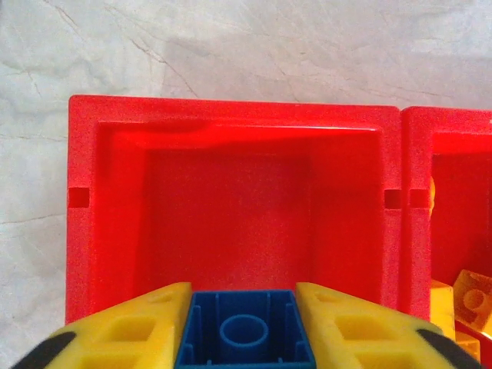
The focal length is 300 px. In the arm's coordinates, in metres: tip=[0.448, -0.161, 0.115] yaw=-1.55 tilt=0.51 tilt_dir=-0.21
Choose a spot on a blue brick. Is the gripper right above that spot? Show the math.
Blue brick: at (244, 334)
Going straight down, the gripper lands at: (243, 298)
Error right in the picture ≈ 0.000 m
Error up in the picture ≈ -0.010 m
Picture right, in the arm's axes = (cos(yaw), sin(yaw)) = (cos(-1.55), sin(-1.55)) = (0.021, -1.000)
Picture up, in the arm's axes = (-sin(yaw), cos(yaw)) = (1.000, 0.021)
Move = error right × picture right + error up × picture up = 0.000 × (0.021, -1.000) + (-0.010) × (1.000, 0.021) = (-0.010, 0.000) m
New position = tip + move = (0.448, -0.161) + (-0.010, 0.000) = (0.438, -0.161) m
Length of the move = √((-0.010)² + 0.000²) = 0.010 m
Lined up (within 0.02 m)? 0.010 < 0.02, so yes
